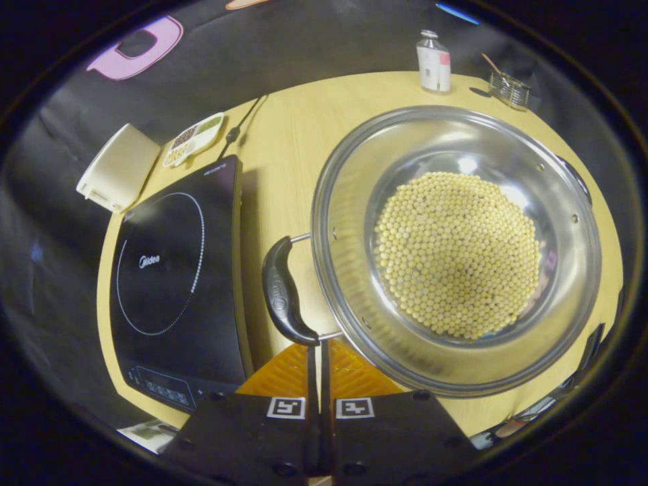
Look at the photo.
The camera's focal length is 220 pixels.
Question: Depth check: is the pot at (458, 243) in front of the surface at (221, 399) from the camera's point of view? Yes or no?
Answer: no

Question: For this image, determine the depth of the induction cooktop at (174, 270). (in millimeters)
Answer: 190 millimeters.

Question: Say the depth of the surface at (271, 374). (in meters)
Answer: It's roughly 0.088 meters from the lens.

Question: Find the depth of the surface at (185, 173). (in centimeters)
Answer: Somewhere near 33.4 centimeters.

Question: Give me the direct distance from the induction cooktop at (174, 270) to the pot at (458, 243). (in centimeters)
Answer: About 29.1 centimeters.

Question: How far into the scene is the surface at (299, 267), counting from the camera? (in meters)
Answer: 0.222 meters.

